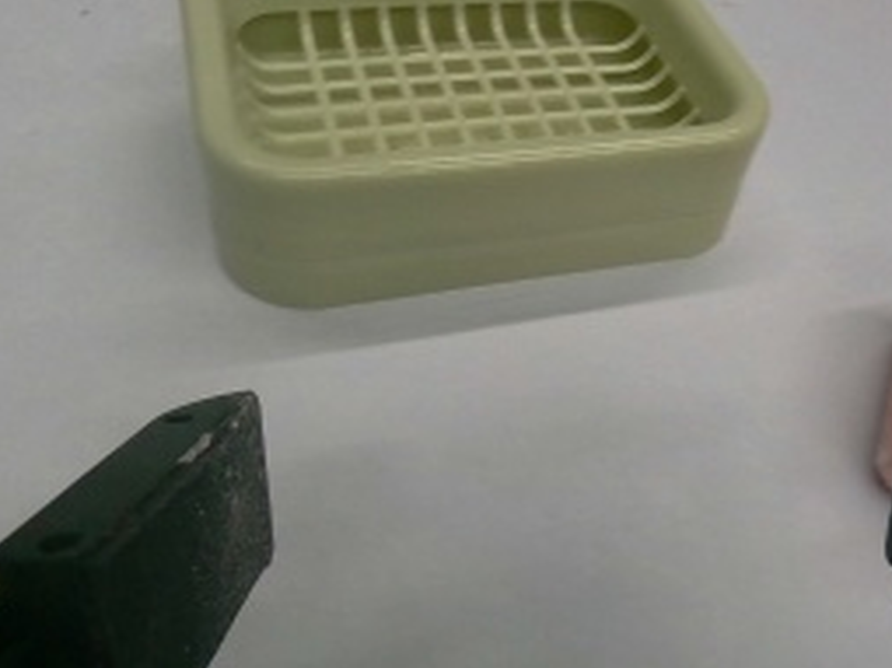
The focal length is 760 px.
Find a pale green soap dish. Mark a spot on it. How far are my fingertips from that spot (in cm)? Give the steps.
Where the fingertips would meet: at (576, 432), depth ≈ 11.2 cm
Pale green soap dish: at (477, 124), depth ≈ 17.3 cm
Ahead = object depth − fingertip depth = 17.3 − 11.2 = 6.1 cm
Right of the fingertips ≈ -1.7 cm
Down from the fingertips ≈ -6.7 cm
Straight-line distance = √(ahead² + right² + down²) = √(6.1² + (-1.7)² + (-6.7)²) = 9.2 cm
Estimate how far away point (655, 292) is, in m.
0.17
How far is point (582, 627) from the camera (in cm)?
12.8
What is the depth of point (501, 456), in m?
0.14
